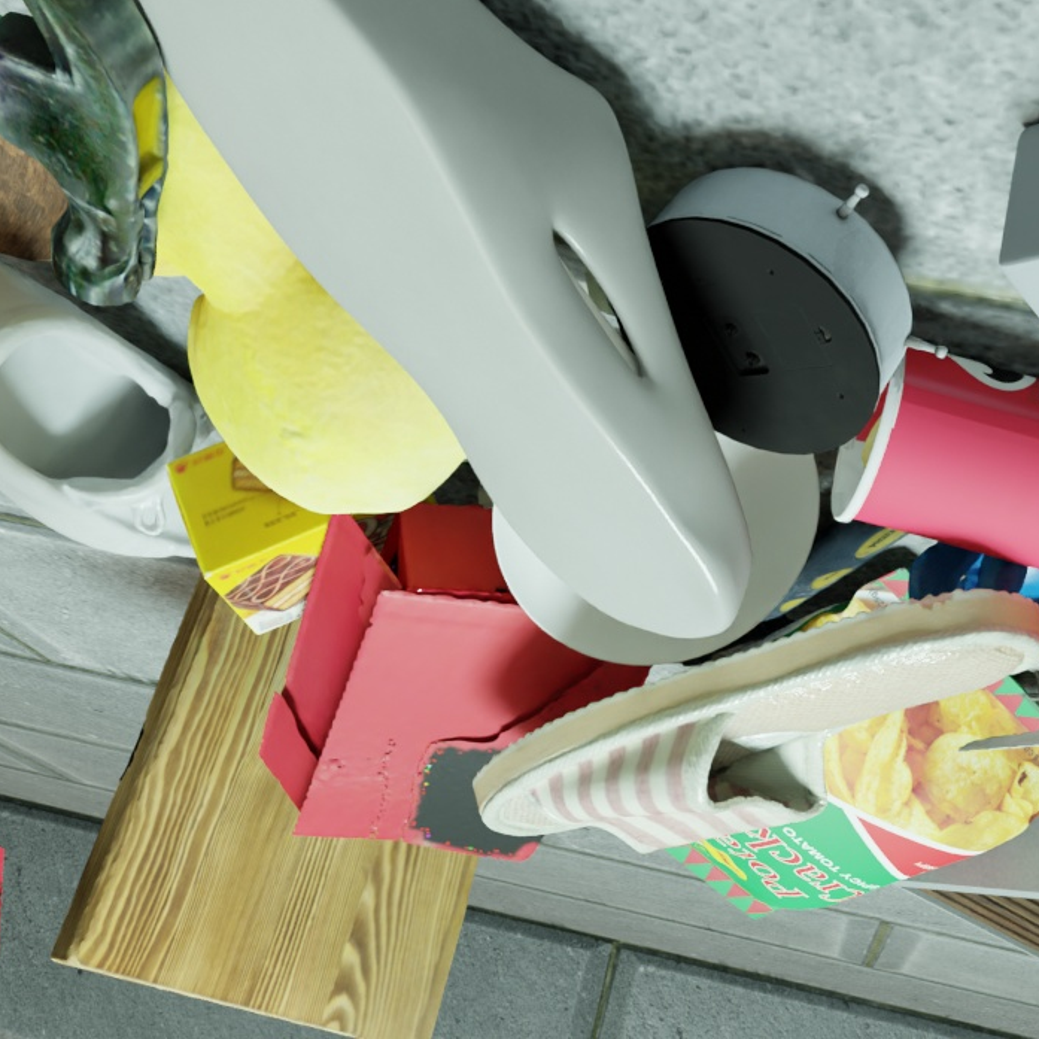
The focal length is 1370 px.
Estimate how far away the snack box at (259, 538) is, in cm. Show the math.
Edges: (166, 466), (315, 567)
Real size ≈ 8.4 cm
Size in pixels = √((315 − 166)² + (567 − 466)²) = 180 px
Distance = focal length × real size / size in pixels = 1370 × 8.4 / 180 = 63.9 cm
